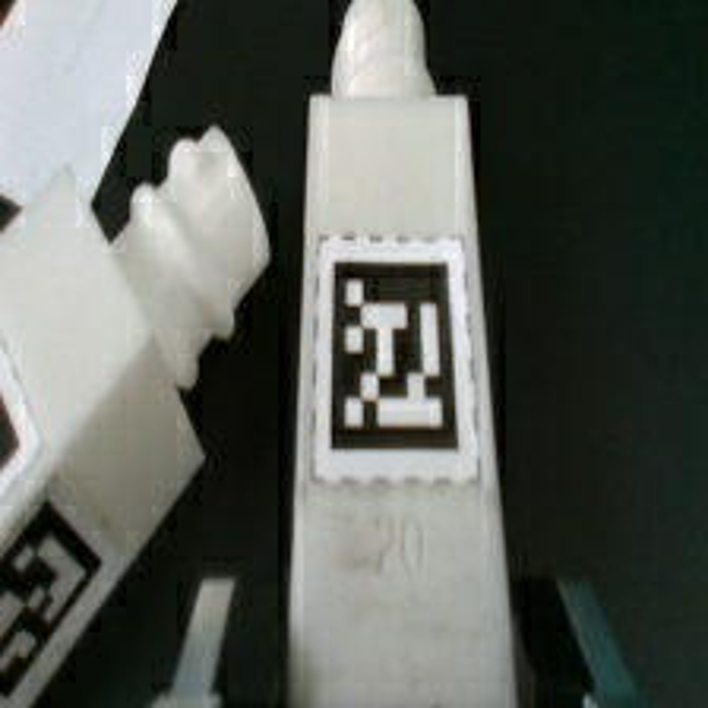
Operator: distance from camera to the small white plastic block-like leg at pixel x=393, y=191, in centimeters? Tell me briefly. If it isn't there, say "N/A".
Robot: 7.7 cm.
